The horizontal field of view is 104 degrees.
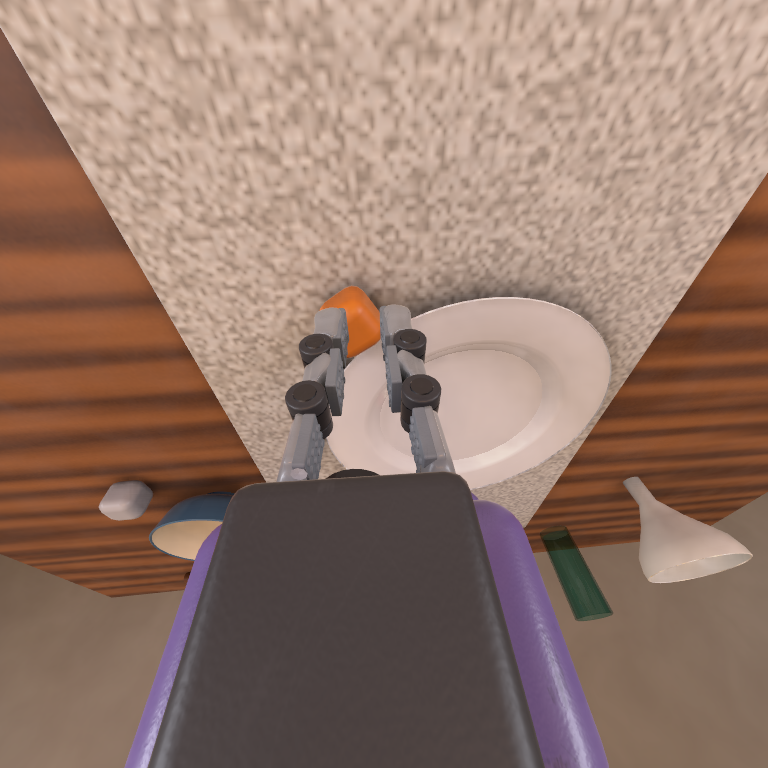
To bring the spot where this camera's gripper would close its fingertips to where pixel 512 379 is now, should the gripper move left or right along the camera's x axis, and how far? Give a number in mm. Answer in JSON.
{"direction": "right", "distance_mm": 123}

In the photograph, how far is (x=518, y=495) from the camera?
435mm

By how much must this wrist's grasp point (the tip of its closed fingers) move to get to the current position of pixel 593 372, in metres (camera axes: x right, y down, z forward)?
(0.185, 0.009, 0.125)

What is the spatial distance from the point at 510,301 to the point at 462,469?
0.215 meters

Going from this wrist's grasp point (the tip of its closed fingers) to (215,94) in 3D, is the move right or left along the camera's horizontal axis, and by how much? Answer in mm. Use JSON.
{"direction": "left", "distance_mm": 68}

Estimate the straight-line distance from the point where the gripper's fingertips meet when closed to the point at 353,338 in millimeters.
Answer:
61

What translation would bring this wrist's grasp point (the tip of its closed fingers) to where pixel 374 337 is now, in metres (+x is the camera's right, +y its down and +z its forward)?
(0.002, -0.011, 0.062)

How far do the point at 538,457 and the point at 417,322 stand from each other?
236mm

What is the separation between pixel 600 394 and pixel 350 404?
0.226 m

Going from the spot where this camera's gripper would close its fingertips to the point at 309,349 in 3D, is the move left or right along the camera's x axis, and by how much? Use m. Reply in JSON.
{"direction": "left", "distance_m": 0.019}

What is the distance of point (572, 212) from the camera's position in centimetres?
18.3

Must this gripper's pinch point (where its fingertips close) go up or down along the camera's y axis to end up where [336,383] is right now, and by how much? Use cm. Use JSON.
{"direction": "down", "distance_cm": 1.8}

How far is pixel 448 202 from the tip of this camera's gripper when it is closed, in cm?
10.8

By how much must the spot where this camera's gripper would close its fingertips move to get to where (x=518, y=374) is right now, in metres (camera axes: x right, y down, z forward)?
(0.127, 0.010, 0.136)

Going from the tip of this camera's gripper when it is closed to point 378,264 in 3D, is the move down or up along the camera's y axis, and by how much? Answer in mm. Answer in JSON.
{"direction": "up", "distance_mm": 59}

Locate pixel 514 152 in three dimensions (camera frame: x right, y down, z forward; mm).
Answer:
(70, -124, 160)

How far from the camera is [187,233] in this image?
17.3 cm

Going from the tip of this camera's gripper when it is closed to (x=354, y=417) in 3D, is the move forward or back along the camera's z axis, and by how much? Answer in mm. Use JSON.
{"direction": "forward", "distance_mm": 139}

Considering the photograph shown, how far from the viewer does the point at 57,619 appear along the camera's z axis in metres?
1.725

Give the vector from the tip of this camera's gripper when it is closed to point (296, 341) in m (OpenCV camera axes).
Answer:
(-0.058, -0.014, 0.100)
